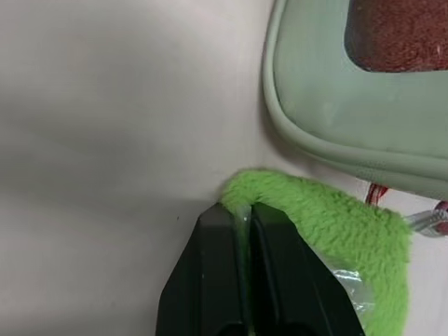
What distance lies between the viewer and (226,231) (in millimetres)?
79

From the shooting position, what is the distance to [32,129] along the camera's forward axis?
69 millimetres

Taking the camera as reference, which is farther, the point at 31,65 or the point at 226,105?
the point at 226,105

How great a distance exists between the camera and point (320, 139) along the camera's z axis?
0.318 ft

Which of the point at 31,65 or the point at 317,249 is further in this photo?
the point at 317,249

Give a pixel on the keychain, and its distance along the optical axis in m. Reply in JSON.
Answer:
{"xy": [337, 241], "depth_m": 0.104}

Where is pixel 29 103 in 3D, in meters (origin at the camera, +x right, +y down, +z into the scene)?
(-0.037, -0.012, 0.068)

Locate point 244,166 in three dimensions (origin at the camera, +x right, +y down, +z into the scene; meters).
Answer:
(0.006, 0.000, 0.106)

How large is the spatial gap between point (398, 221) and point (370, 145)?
3.4cm

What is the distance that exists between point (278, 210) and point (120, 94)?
0.149ft

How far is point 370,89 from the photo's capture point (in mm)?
91

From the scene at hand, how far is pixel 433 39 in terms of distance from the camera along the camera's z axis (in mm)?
99

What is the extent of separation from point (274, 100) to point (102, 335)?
0.241ft

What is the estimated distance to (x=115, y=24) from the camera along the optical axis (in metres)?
0.078

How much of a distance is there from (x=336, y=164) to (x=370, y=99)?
0.018 metres

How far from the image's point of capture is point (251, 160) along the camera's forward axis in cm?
10.8

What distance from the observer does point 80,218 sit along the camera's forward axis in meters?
0.077

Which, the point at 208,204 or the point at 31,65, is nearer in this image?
the point at 31,65
